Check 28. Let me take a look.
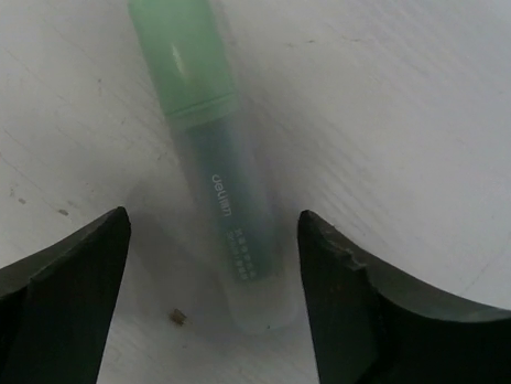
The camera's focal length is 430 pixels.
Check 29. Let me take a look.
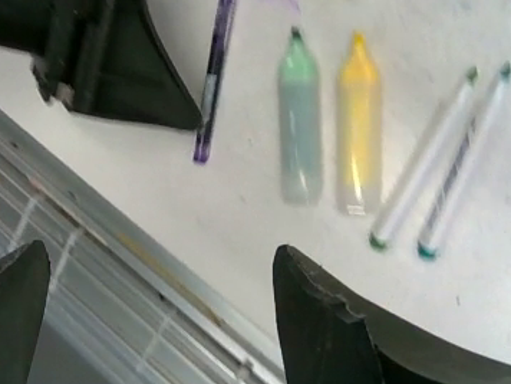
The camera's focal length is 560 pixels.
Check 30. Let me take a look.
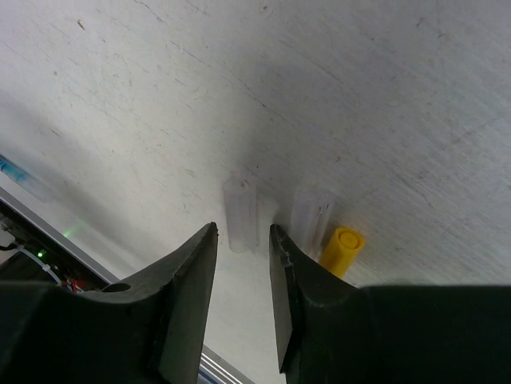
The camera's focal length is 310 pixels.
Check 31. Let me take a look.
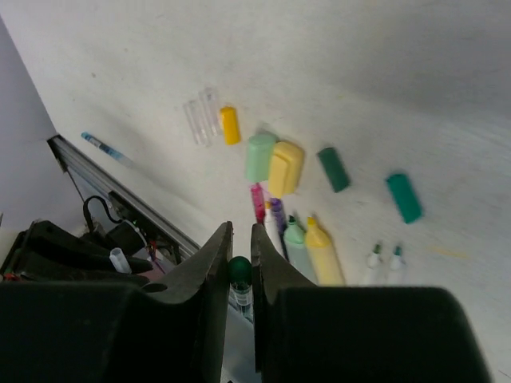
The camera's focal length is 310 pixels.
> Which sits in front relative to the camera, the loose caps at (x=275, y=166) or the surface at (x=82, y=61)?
the loose caps at (x=275, y=166)
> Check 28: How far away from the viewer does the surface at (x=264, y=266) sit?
15 cm
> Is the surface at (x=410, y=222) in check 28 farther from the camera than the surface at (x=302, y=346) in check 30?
yes
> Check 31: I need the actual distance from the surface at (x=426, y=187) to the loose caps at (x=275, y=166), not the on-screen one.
10 cm
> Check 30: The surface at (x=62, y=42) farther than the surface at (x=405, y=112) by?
5 cm
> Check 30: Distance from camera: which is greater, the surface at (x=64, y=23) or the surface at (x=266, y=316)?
the surface at (x=266, y=316)
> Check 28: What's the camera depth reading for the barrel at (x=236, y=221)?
14 cm
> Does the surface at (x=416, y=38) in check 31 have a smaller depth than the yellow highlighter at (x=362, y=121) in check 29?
yes
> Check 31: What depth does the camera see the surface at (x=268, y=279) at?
8 cm
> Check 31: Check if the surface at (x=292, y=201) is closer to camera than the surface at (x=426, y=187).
no
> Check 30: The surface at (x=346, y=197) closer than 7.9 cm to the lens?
no
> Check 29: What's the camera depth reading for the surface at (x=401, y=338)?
9 cm
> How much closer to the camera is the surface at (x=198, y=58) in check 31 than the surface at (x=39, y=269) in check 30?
12 cm
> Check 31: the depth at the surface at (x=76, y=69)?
41 cm
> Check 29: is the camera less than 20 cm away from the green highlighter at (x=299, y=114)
no
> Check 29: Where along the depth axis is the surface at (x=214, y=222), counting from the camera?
39 cm
